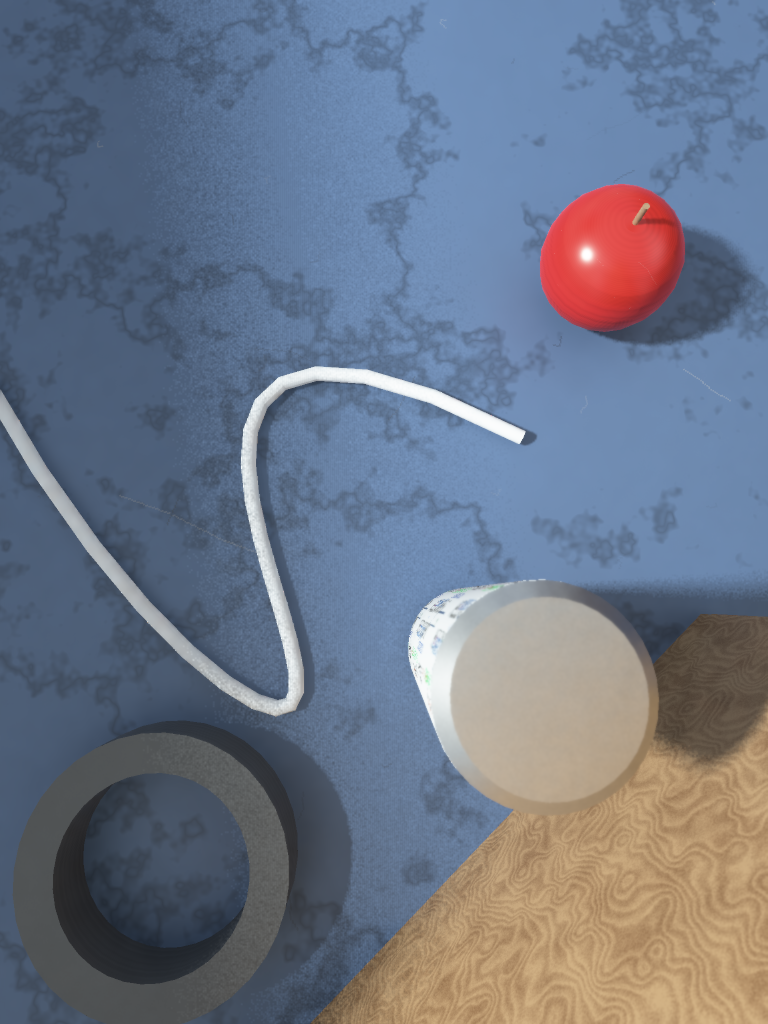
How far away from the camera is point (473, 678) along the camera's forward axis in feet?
0.45

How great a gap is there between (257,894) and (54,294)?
28.2 cm

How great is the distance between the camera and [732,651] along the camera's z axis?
0.22 meters

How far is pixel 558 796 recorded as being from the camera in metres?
0.13

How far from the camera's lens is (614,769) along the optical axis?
0.439 ft

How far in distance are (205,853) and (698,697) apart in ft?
0.68

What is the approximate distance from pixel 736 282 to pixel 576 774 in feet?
0.87

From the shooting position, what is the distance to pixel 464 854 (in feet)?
0.84

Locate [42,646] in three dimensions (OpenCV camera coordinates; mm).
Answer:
(-152, 60, 269)

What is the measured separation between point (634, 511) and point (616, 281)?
10.1 cm

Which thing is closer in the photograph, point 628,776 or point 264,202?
point 628,776

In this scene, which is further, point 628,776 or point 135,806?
point 135,806

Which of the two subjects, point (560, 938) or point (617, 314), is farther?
point (617, 314)

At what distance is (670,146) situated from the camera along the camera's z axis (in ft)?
1.00

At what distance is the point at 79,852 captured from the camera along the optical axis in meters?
0.25

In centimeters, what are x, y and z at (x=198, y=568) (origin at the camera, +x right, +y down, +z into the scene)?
(-8.4, 2.6, 27.3)

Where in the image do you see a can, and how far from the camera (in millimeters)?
(536, 692), 136 millimeters

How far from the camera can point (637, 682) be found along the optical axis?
136 mm
